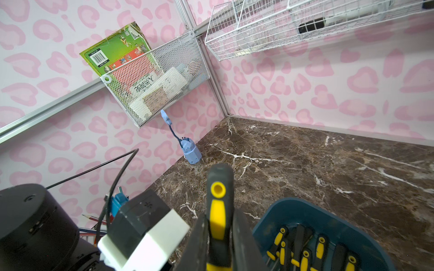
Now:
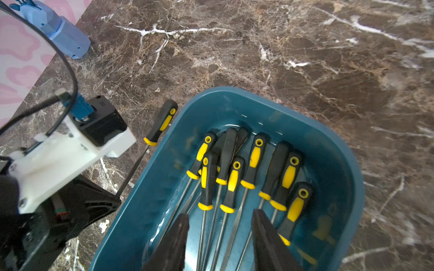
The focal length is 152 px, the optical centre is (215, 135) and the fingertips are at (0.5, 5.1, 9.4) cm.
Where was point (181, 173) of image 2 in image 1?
[262, 252]
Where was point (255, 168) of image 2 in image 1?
[321, 259]
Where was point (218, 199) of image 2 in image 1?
out of view
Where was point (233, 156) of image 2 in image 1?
[303, 246]
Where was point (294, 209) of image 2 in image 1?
out of view
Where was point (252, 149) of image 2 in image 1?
[317, 244]
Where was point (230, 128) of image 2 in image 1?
[300, 225]
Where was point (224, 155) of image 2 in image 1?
[296, 243]
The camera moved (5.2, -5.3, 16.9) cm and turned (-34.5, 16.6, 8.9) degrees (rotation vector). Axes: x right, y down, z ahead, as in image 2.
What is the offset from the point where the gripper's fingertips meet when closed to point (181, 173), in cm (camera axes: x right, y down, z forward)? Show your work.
Same point in image 1: (262, 252)
Lens distortion: small
Corrected for the turn = (262, 252) rotated by (34.5, -16.6, -8.9) degrees = (218, 138)
Disparity in x = 218 − 181 = 37 px
Pixels from centre = 218 − 215 = 3 px
Depth = (focal length × move right − pixels from centre × move ahead) / disparity = (152 × 5.2 − 3 × 16.9) / 37 = (790.4 − 50.7) / 37 = 739.7 / 37 = 20.0 cm
Right of the camera ≈ -4.5 cm
Down from the camera ≈ 4.7 cm
Offset = (right, down, depth) − fingertips = (-4.5, 4.7, 20.0) − (0.5, 5.1, 9.4) = (-5.0, -0.4, 10.6) cm
If I closed now, would that point be between the fingertips? no
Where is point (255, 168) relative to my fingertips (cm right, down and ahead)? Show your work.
Same point in image 1: (321, 259)
Lens distortion: small, but non-square pixels can throw off triangulation
Depth ≈ 17.5 cm
Right of the camera ≈ 4.7 cm
Down from the camera ≈ 3.5 cm
Offset = (right, down, depth) − fingertips = (4.7, 3.5, 17.5) − (0.5, 5.1, 9.4) = (4.2, -1.6, 8.1) cm
If I closed now, would that point be between the fingertips? no
